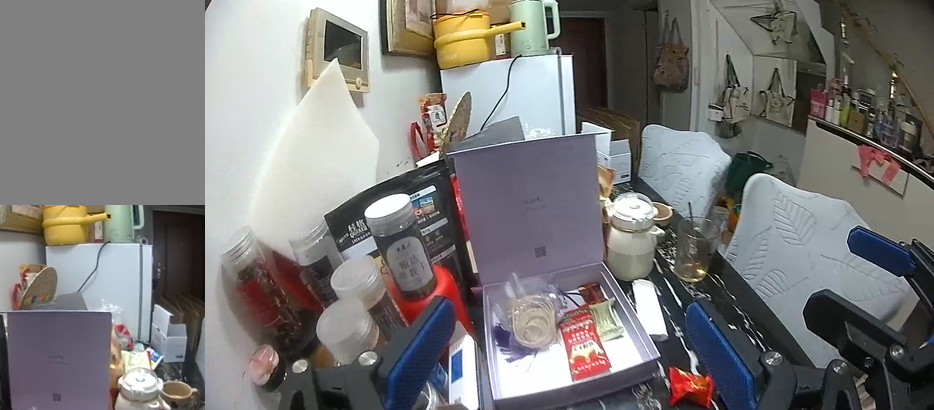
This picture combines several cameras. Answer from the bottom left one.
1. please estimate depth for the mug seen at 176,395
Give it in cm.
58.8 centimeters.
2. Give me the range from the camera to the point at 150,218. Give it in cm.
370.3 centimeters.
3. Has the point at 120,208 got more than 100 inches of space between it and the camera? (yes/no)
No.
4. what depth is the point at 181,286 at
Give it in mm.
3842 millimeters.
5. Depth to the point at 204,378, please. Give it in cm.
81.5 centimeters.
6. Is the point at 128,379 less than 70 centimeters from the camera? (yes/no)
Yes.
